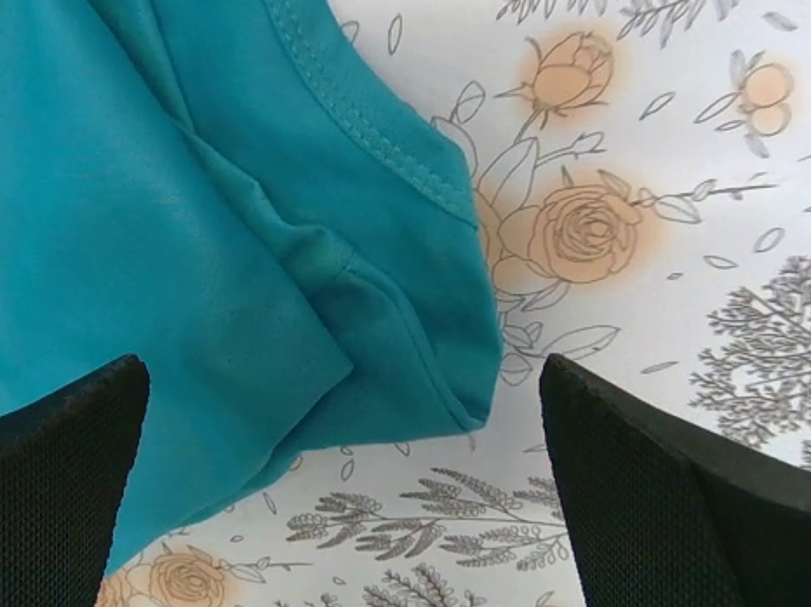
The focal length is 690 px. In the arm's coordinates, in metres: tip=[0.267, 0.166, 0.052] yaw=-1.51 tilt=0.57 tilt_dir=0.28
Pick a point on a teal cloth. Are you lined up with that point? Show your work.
Teal cloth: at (93, 129)
Going straight down, the gripper lands at: (357, 326)
Error right in the picture ≈ -0.060 m
Error up in the picture ≈ 0.051 m
Picture right, in the arm's axes = (cos(yaw), sin(yaw)) = (cos(-1.51), sin(-1.51)) = (0.061, -0.998)
Picture up, in the arm's axes = (-sin(yaw), cos(yaw)) = (0.998, 0.061)
Move = error right · picture right + error up · picture up = -0.060 · (0.061, -0.998) + 0.051 · (0.998, 0.061) = (0.047, 0.063) m
Target = tip + move = (0.267, 0.166) + (0.047, 0.063) = (0.314, 0.229) m
Distance to move = √(0.047² + 0.063²) = 0.079 m
Lined up (within 0.02 m)? 0.079 ≥ 0.02, so no
